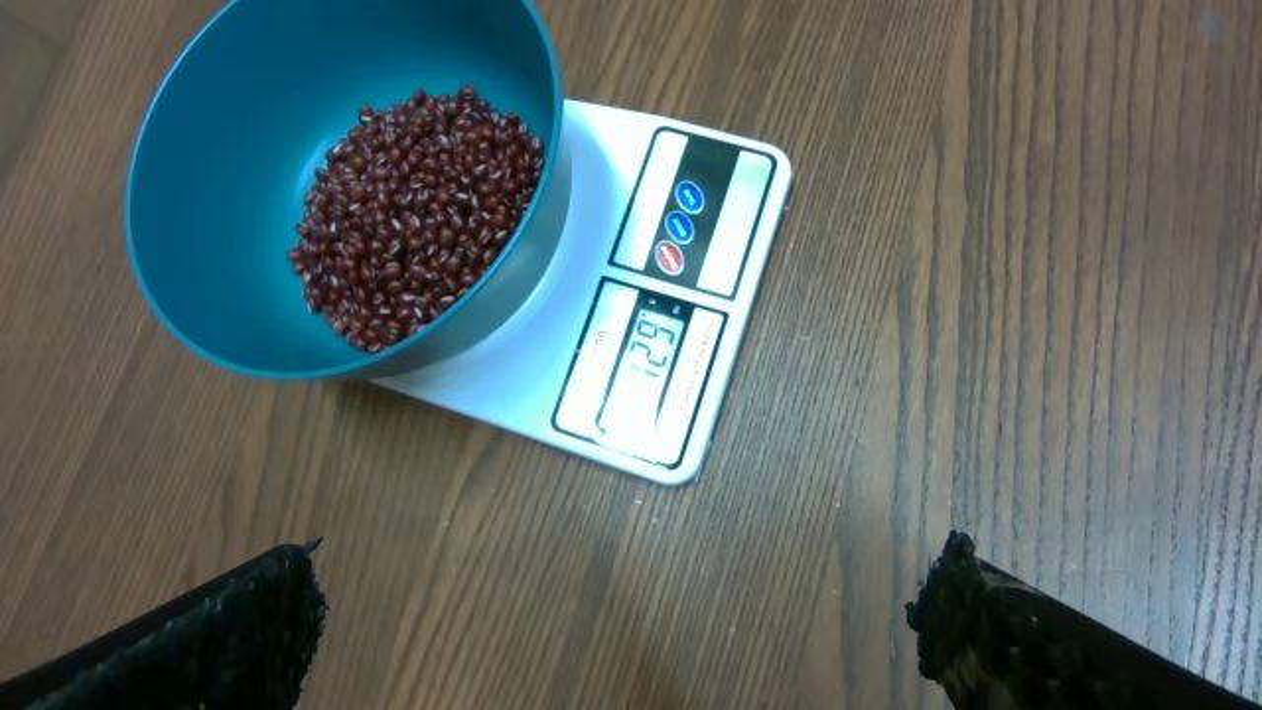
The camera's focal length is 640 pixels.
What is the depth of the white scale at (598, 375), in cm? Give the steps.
Actual size ≈ 15.0 cm
Edge pixels: (534, 439), (642, 115)
Size in pixels = √((642 - 534)² + (439 - 115)²) = 342 px
Distance = focal length · actual size / size in pixels = 640 · 15.0 / 342 = 28.1 cm
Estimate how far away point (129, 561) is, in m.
0.32
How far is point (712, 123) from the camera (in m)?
0.30
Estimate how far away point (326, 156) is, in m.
0.28
